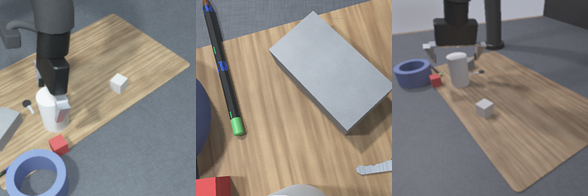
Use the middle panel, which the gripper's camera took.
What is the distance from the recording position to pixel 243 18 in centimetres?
25.5

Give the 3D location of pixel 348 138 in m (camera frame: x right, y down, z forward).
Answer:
(0.043, 0.032, 0.213)

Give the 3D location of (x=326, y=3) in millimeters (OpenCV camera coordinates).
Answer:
(30, -86, 247)

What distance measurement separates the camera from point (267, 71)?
0.774ft

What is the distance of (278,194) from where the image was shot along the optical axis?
0.130 m

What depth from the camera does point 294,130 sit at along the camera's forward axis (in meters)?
0.220

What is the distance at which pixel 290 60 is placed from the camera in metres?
0.203

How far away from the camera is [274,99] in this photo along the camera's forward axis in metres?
0.229

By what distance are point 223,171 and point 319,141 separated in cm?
8.1

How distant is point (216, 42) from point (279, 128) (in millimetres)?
95

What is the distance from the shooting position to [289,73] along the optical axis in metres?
0.211

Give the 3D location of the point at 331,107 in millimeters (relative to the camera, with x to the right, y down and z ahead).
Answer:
(26, 7, 190)

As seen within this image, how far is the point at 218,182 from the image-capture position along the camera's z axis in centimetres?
19.6

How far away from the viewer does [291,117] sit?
0.732 feet
